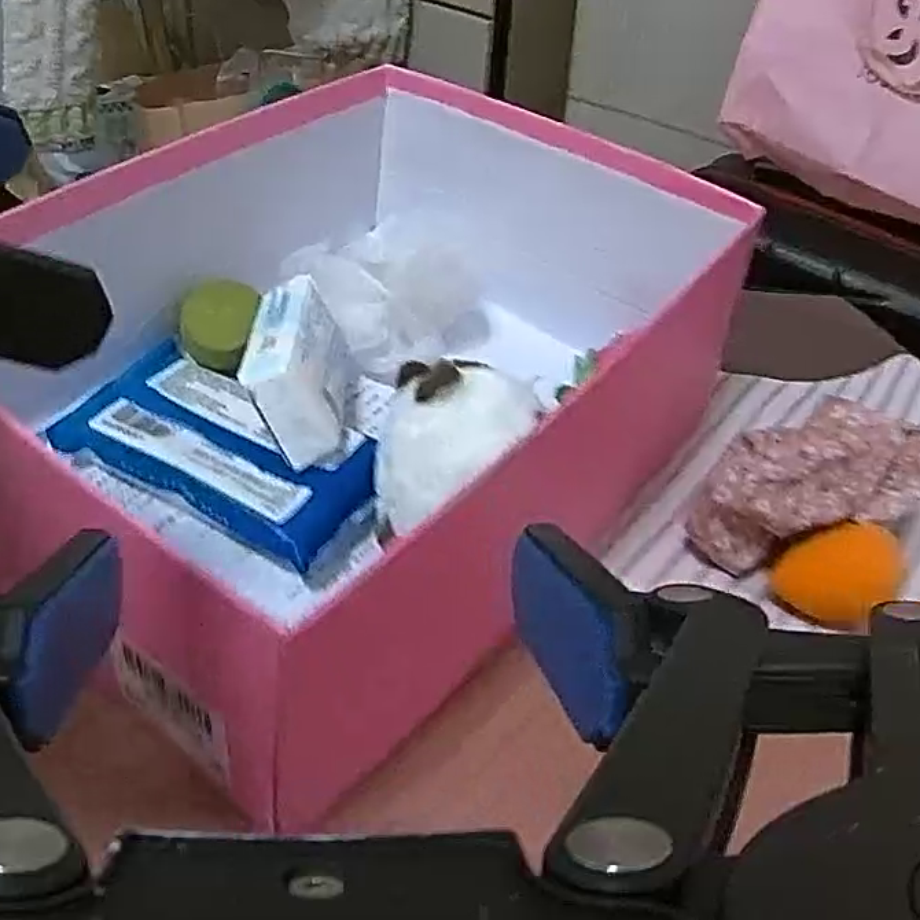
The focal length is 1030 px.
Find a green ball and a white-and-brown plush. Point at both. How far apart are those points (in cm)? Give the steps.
Green ball: pixel (219, 319), depth ≈ 42.9 cm
White-and-brown plush: pixel (459, 435), depth ≈ 33.6 cm
Offset in the image plane ≈ 9.6 cm
Depth offset = 42.9 - 33.6 = 9.3 cm
Distance = √(offset in the image plane² + depth offset²) = √(9.6² + 9.3²) = 13.4 cm
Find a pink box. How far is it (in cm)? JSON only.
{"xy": [438, 587], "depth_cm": 26.8}
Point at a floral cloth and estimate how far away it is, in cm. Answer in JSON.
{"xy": [809, 470], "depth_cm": 33.0}
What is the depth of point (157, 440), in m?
0.393
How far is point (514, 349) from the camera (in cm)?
48.5
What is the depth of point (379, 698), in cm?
27.3
